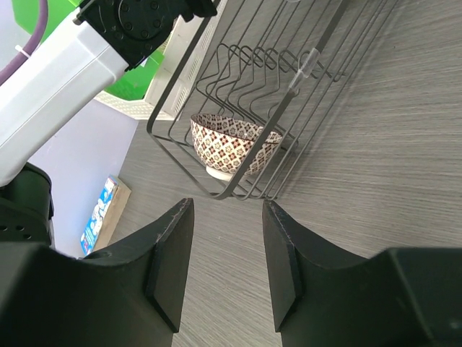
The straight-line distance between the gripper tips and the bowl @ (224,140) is 0.150 meters.
